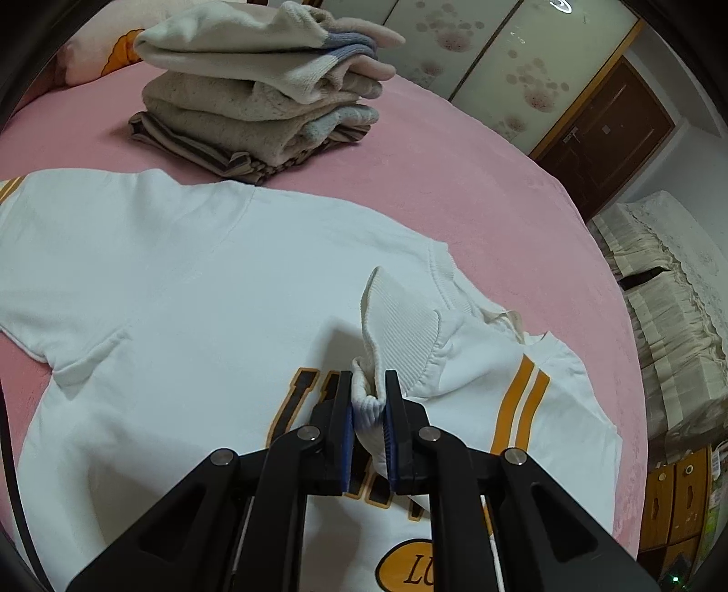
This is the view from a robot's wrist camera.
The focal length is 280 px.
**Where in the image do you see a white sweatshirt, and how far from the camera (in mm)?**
(150, 292), 127 millimeters

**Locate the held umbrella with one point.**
Can't see any held umbrella

